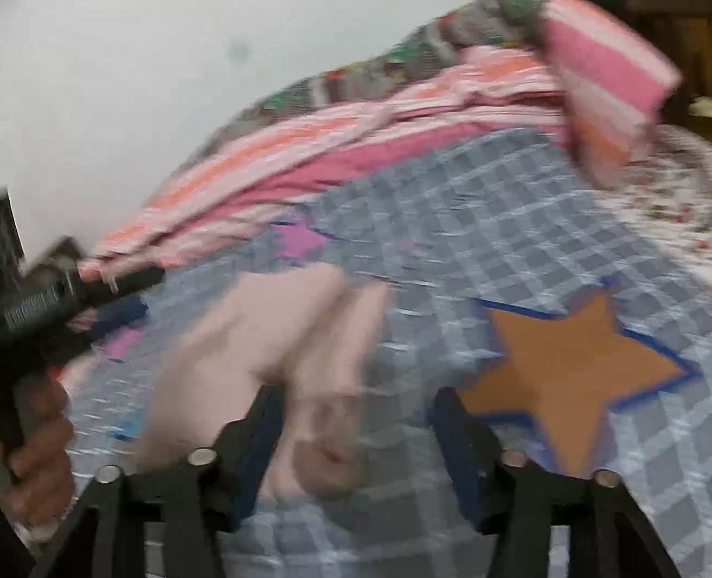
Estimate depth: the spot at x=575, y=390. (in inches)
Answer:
6.6 in
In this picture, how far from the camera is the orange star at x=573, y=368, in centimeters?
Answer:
17.9 cm
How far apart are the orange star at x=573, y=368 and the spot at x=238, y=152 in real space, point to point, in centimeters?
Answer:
64.2 cm
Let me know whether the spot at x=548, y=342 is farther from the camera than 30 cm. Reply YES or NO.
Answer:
NO
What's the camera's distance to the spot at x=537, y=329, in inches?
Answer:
8.7 in
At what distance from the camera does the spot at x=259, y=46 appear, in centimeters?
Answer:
60.8 cm
